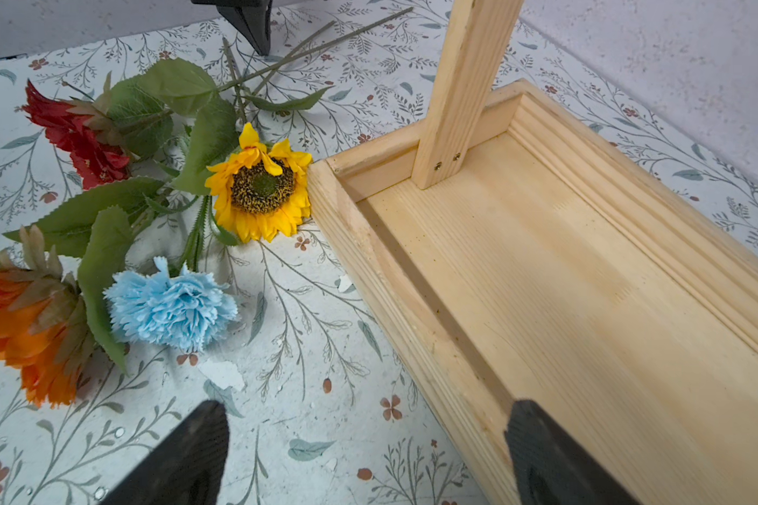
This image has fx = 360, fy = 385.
How far does the hand have to reach forward to get level with the red bloom @ 75,135 in cm? Use a full sentence. In the pointing direction, the distance still to close between the jaws and the red bloom @ 75,135 is 18.6 centimetres.
What planar move lines the claw up with the red bloom @ 75,135, no forward motion in cm? Use a full sentence. Aligning the claw with the red bloom @ 75,135 in the tool frame takes 20.7 centimetres to the left and 2.3 centimetres up.
Fingertip proximity: the orange bloom @ 16,315 or the light-blue carnation? Use a full sentence. Measured against the orange bloom @ 16,315 and the light-blue carnation, the gripper tips sit closer to the light-blue carnation.
Is the sunflower less than 8 centimetres away from the gripper tips or not? Answer yes or no. no
